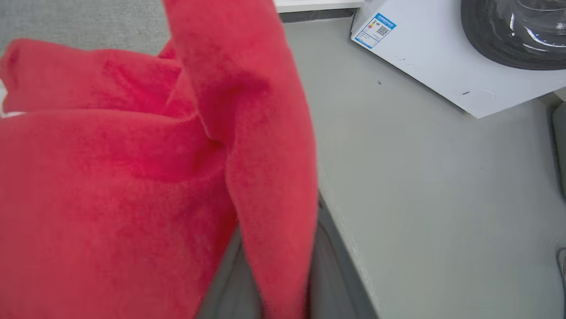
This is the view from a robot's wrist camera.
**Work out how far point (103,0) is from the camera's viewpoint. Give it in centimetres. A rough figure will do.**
17 cm

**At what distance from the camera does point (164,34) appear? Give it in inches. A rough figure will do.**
7 in

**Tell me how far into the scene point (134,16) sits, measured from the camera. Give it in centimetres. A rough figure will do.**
18 cm

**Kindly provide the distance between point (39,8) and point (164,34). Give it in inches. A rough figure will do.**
3 in

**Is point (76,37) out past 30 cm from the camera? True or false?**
false

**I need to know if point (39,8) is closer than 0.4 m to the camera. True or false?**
true

